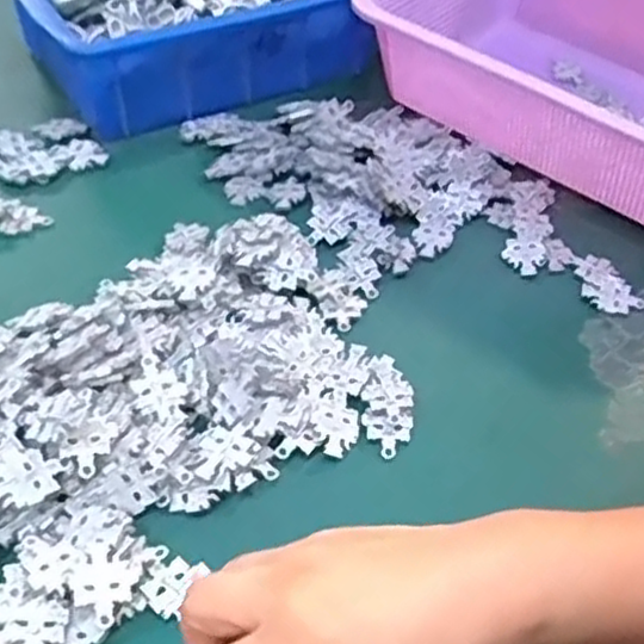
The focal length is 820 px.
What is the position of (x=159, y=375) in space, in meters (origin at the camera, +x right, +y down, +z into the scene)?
(-0.079, 0.027, 0.407)

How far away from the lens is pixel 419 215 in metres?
0.530

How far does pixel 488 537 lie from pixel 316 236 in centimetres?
26.4

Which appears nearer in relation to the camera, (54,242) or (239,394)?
(239,394)

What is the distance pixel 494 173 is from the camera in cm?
55.4

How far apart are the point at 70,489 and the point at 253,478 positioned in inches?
3.21

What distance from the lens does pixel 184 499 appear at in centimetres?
37.8

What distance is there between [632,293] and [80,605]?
35.4 centimetres

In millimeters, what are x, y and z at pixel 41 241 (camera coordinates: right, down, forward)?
(-168, -47, 513)

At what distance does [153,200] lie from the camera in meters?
0.542

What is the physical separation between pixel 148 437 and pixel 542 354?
0.218 m

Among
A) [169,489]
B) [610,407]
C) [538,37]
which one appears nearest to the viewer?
[169,489]

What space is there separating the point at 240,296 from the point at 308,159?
137 mm

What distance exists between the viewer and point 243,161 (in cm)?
55.5

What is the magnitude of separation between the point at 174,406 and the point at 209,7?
0.297m

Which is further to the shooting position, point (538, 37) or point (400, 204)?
point (538, 37)

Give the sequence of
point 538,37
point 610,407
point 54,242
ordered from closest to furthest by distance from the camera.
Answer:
point 610,407, point 54,242, point 538,37

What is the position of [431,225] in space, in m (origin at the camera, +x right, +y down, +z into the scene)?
(0.070, -0.060, 0.523)

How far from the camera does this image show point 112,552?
1.129ft

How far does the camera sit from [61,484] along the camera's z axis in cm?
37.2

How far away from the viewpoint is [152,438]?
0.387 m

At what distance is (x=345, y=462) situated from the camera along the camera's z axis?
0.400 m

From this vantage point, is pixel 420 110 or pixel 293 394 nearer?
pixel 293 394
